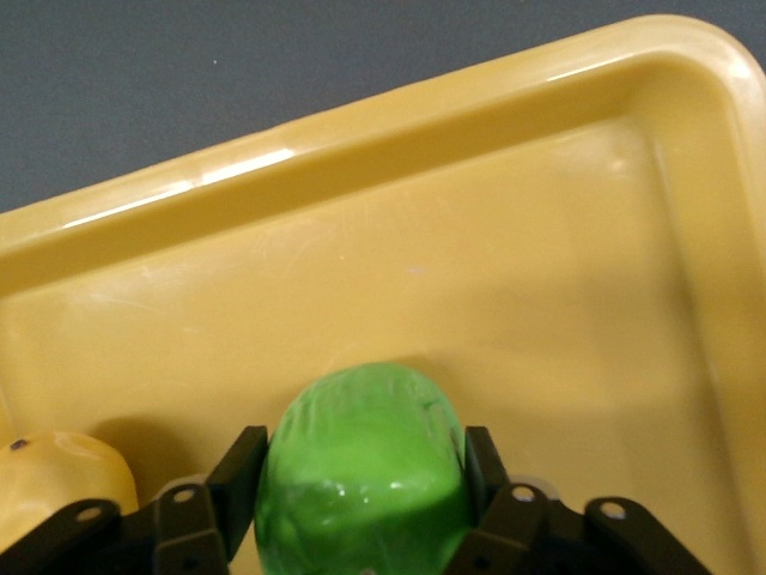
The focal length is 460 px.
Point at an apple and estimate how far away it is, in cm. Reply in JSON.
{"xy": [362, 470], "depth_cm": 11.4}
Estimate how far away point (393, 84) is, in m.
0.18
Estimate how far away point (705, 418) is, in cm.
18.0
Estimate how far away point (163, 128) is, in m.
0.19
